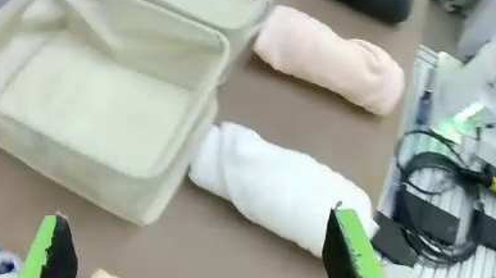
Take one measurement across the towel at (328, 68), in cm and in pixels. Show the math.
Real size ≈ 7.8 cm
Endpoints: (320, 86), (342, 38)
Size in the image = √((342 - 320)² + (86 - 38)²) = 53 px
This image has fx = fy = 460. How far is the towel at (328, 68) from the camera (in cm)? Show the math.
Depth = focal length × real size / size in the image = 460 × 7.8 / 53 = 67.7 cm
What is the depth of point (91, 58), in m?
0.66
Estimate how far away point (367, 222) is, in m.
0.52
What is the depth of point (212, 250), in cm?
55.0
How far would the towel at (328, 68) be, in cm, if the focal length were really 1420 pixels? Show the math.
Depth = focal length × real size / size in the image = 1420 × 7.8 / 53 = 209.0 cm
